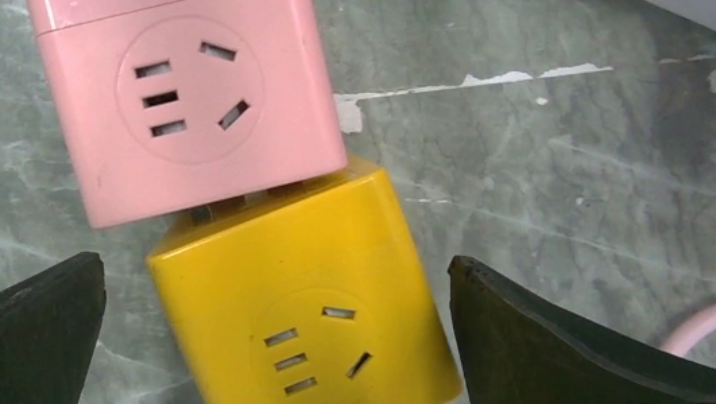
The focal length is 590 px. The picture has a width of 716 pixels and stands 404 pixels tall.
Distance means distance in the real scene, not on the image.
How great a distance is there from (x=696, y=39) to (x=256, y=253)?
0.167 metres

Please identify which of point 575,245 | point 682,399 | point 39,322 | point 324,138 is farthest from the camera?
point 575,245

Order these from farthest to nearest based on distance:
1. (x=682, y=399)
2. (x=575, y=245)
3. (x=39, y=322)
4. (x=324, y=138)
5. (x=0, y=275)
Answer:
(x=575, y=245) > (x=0, y=275) > (x=324, y=138) > (x=39, y=322) > (x=682, y=399)

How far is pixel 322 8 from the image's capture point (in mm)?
181

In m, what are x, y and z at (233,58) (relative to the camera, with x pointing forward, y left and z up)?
(0.122, 0.027, 0.030)

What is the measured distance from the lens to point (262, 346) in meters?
0.131

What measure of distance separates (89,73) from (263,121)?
0.124 ft

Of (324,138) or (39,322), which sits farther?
(324,138)

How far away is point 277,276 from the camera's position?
12.9cm

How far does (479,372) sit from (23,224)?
0.464 ft

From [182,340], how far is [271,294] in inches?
0.90

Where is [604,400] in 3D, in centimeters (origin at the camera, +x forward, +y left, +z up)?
(7.8, -3.1, -2.5)

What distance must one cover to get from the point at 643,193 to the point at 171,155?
162 millimetres

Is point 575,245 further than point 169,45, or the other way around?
point 575,245

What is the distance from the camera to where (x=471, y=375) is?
0.135m

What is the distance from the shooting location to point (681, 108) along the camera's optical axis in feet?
0.678

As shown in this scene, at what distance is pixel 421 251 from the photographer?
0.198 meters

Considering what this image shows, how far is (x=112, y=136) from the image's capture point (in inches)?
4.68

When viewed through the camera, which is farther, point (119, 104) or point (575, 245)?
point (575, 245)

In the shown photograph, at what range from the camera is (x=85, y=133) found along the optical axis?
0.118 metres

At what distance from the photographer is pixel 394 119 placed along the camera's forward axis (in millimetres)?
190

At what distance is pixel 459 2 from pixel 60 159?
135 mm

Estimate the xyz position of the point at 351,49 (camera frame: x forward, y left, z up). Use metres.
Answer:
(0.184, 0.003, 0.048)
